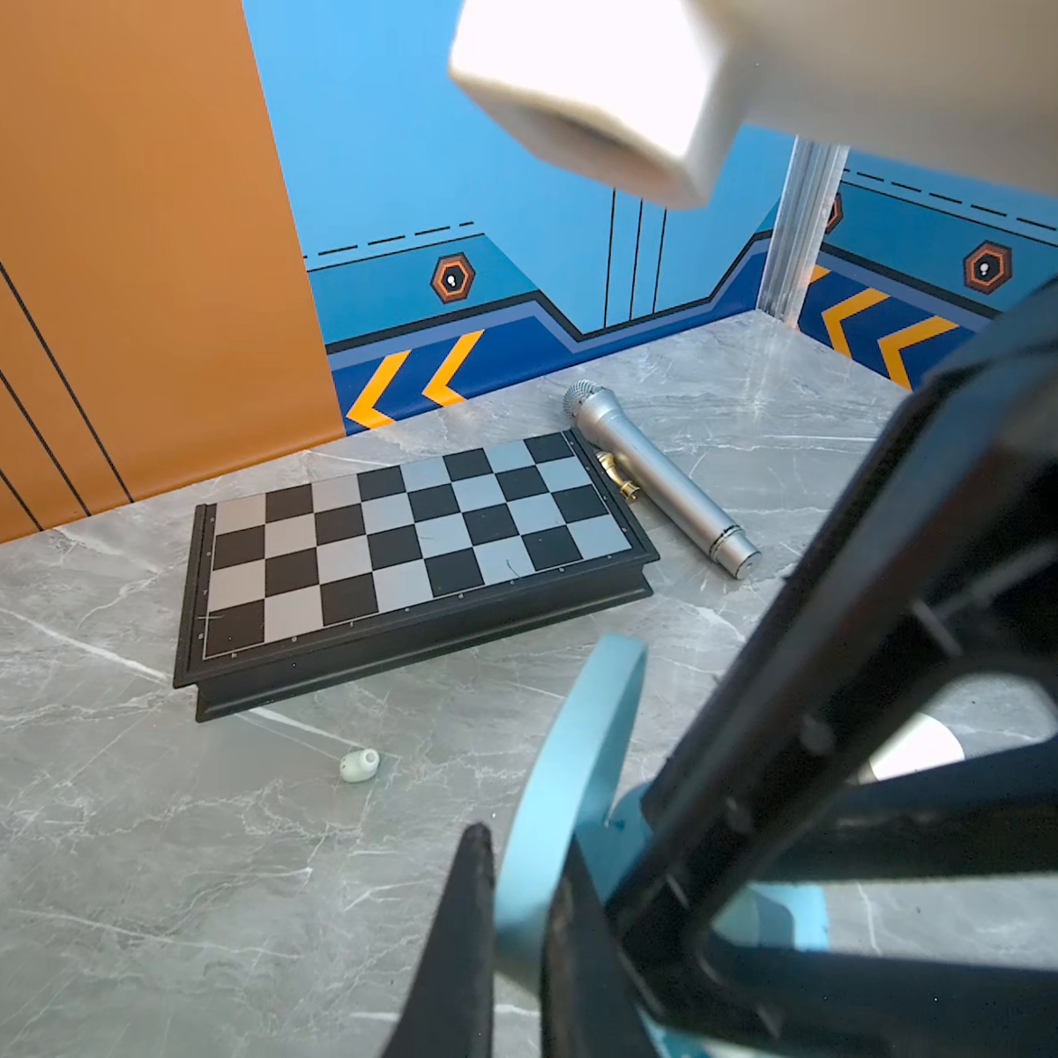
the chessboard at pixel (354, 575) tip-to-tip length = 0.315 m
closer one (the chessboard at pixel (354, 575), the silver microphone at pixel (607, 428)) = The chessboard
